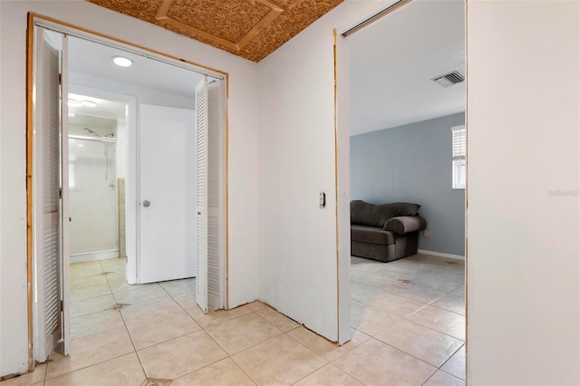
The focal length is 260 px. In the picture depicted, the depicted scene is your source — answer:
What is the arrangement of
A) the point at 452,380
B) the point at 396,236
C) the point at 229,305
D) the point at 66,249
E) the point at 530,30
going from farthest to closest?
1. the point at 396,236
2. the point at 229,305
3. the point at 66,249
4. the point at 452,380
5. the point at 530,30

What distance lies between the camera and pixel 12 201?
1494 mm

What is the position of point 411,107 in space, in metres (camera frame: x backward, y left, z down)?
(-3.99, -1.87, -1.31)

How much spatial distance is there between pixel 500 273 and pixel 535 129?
59 cm

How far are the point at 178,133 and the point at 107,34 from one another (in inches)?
58.8

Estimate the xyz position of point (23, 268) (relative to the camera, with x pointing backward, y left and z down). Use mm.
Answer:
(-1512, 1554, 441)

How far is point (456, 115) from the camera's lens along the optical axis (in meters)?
4.29

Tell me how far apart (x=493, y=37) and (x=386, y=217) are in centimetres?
380

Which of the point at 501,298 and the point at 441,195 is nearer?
the point at 501,298

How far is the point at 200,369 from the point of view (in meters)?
1.53

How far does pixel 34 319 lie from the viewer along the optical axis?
5.17 ft

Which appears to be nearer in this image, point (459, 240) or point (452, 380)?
point (452, 380)

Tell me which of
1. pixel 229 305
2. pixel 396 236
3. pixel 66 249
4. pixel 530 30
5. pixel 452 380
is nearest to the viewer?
pixel 530 30

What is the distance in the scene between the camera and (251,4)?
5.78ft

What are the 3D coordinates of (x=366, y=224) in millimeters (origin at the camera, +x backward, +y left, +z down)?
(-4891, -1442, 589)

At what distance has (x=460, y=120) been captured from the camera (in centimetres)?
423

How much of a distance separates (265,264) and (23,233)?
66.8 inches

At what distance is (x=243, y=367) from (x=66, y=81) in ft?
7.22

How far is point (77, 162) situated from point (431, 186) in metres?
6.02

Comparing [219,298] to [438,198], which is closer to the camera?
[219,298]

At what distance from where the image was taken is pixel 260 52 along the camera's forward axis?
7.76 feet

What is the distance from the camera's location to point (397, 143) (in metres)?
5.09

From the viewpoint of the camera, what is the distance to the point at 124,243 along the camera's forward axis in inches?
175
